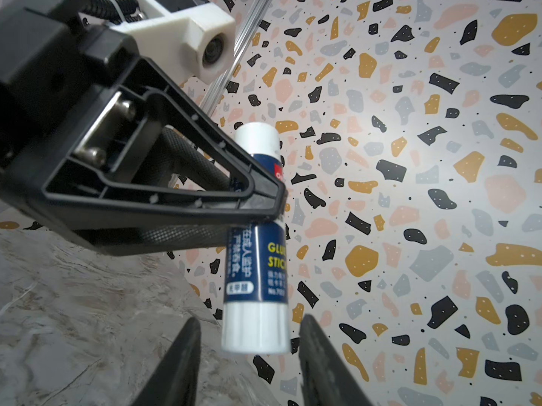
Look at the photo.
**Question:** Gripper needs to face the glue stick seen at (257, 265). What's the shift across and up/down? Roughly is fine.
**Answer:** 3 mm to the right, then 21 mm up

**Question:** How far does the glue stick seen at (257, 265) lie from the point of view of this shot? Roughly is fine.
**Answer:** around 93 mm

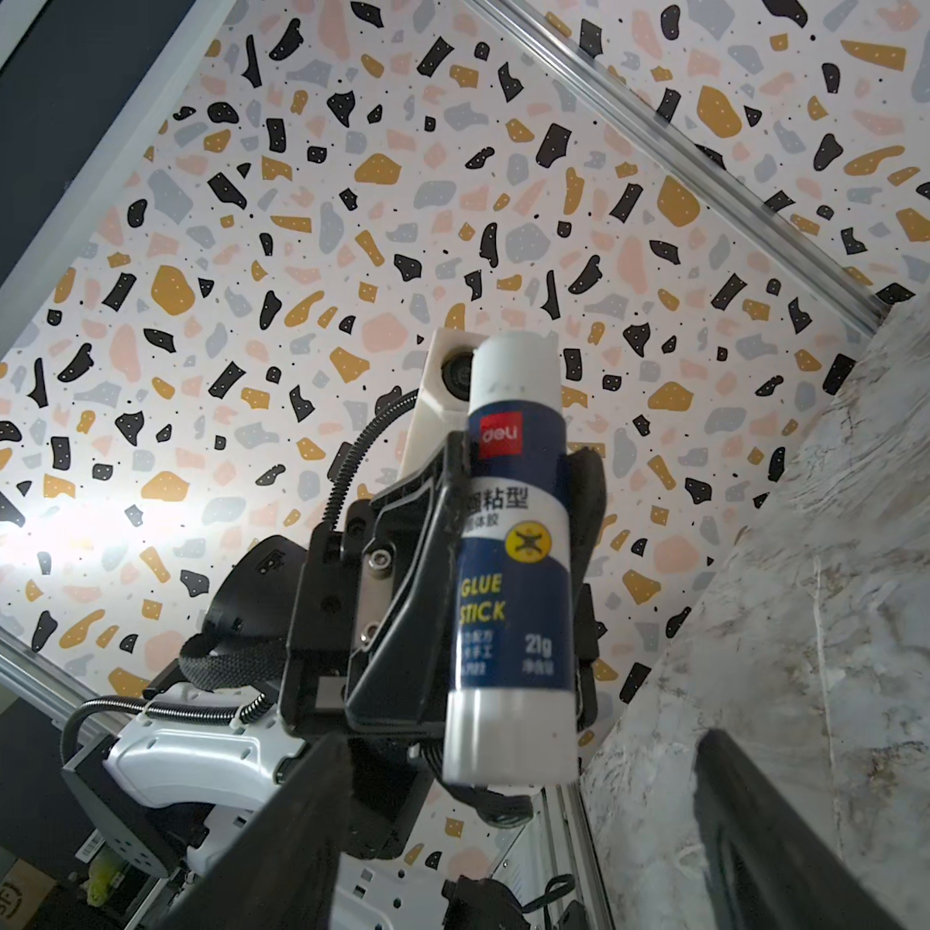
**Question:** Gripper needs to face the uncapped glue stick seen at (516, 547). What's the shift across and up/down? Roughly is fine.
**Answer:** 0 mm to the left, then 25 mm up

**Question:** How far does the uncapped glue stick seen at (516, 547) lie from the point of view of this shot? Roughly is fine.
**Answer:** around 105 mm

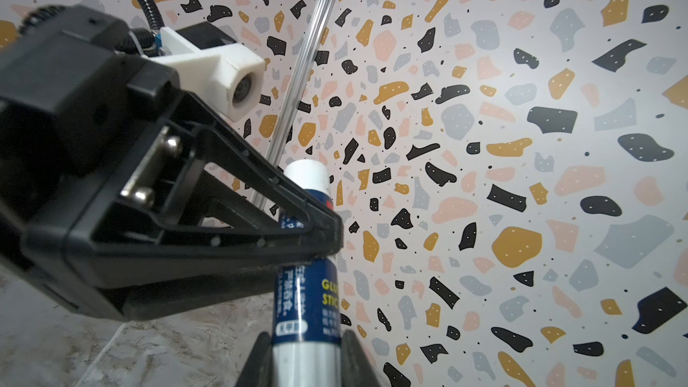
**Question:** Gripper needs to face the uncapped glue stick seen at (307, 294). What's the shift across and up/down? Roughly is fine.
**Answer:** 2 mm to the right, then 16 mm up

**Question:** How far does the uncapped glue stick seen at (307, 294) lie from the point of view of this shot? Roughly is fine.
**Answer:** around 93 mm

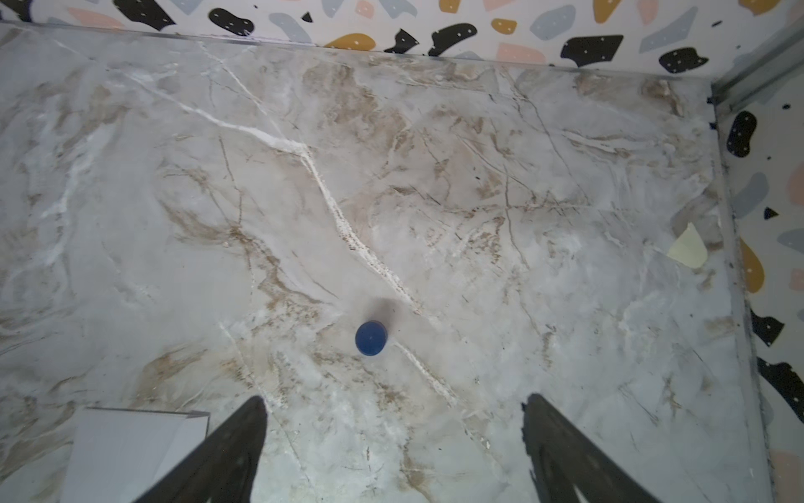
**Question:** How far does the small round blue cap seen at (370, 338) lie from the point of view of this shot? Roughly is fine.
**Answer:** around 225 mm

